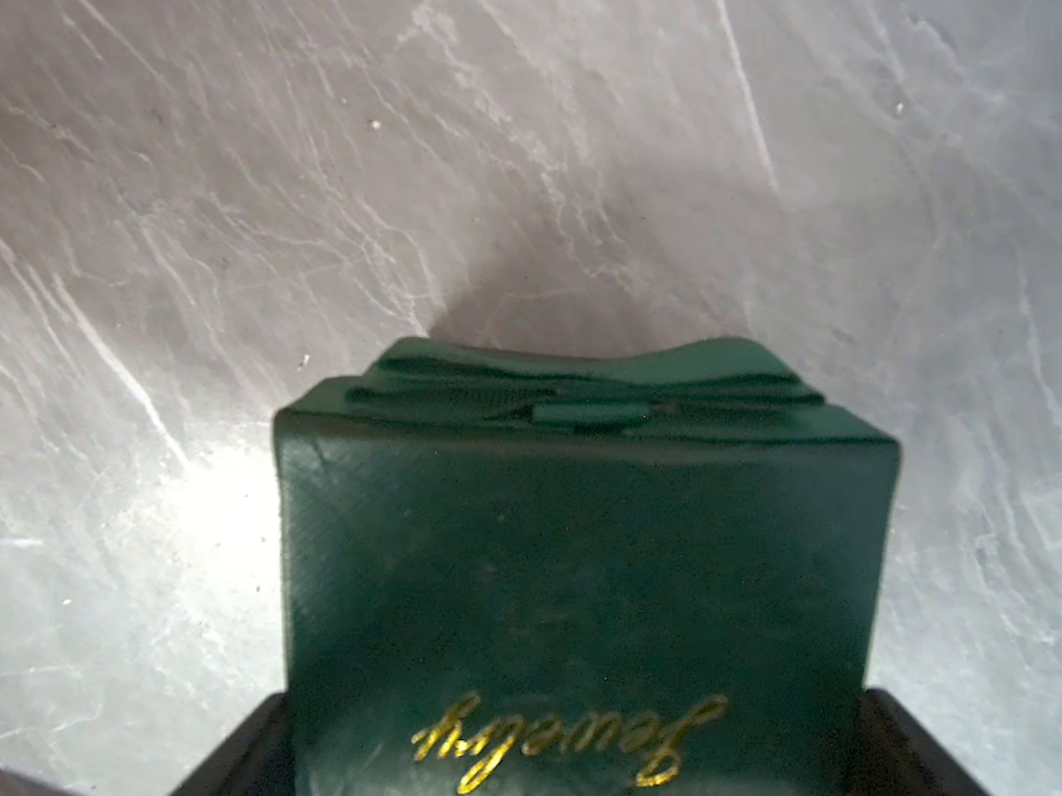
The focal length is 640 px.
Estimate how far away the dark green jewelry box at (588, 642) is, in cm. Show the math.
Real size ≈ 8.1 cm
Edges: (288, 642), (868, 642)
Size in pixels = 868 − 288 = 580 px
Depth = focal length × real size ÷ size in pixels = 640 × 8.1 ÷ 580 = 8.9 cm
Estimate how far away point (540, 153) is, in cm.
14.3
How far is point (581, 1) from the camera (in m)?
0.138
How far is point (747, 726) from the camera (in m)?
0.092
